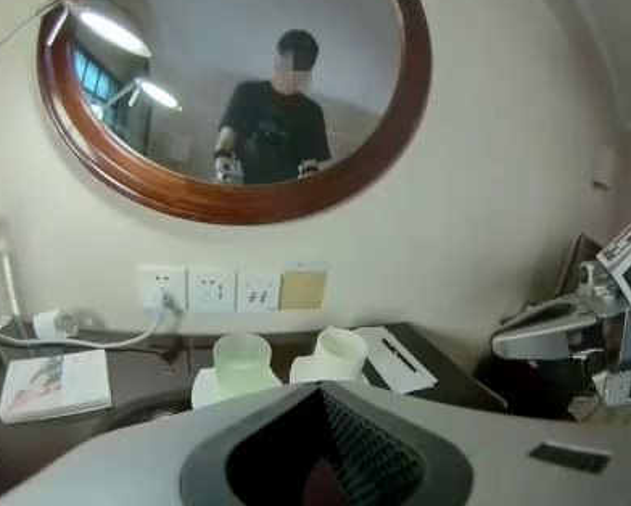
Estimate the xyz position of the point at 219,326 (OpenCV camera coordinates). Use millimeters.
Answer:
(-206, 157, 491)

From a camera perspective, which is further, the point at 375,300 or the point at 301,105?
the point at 375,300

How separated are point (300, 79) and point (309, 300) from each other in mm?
459

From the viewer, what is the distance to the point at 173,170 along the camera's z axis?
14.50 inches

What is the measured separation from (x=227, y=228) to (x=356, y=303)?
360mm

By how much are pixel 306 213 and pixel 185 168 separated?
23.2 cm

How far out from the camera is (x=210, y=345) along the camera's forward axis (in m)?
0.450

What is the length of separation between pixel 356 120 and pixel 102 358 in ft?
2.119

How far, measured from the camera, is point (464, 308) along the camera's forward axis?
0.805 meters

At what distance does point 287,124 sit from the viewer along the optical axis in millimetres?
415

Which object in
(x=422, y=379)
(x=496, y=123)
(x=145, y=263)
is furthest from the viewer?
(x=496, y=123)

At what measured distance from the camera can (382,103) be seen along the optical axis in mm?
467

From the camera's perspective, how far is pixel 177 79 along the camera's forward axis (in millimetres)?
326

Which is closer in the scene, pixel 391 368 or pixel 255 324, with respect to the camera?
pixel 391 368

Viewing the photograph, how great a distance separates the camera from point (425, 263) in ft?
2.149

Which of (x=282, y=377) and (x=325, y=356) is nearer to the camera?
(x=325, y=356)

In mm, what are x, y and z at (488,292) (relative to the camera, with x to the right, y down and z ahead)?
(690, 156, 844)

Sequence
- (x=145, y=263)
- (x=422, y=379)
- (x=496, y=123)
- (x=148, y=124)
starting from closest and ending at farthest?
1. (x=148, y=124)
2. (x=145, y=263)
3. (x=422, y=379)
4. (x=496, y=123)

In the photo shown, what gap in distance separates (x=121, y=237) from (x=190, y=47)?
354 millimetres

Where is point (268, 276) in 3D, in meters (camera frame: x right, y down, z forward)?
(-0.098, 0.048, 0.494)

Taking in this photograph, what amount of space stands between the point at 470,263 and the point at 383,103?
586 millimetres

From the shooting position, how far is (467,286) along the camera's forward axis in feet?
2.525

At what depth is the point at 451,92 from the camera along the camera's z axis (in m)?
0.524
